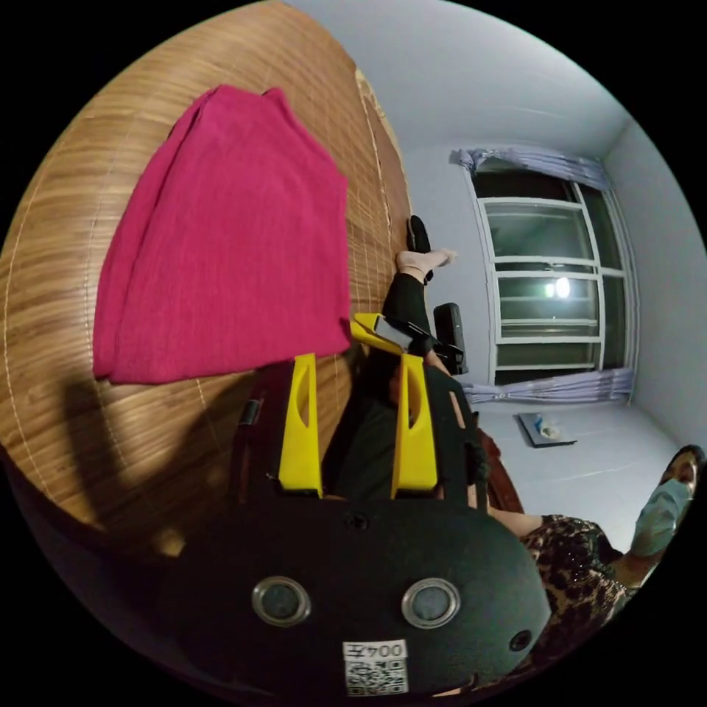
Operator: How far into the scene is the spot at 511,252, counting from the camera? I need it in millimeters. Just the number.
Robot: 1884
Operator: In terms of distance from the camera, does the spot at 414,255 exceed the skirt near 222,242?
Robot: yes
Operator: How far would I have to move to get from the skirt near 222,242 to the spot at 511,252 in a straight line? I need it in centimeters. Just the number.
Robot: 291.0
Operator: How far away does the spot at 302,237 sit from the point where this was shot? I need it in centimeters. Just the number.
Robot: 24.0
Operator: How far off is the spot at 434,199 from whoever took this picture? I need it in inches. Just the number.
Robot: 77.6
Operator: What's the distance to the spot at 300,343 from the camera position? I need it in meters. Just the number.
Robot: 0.249
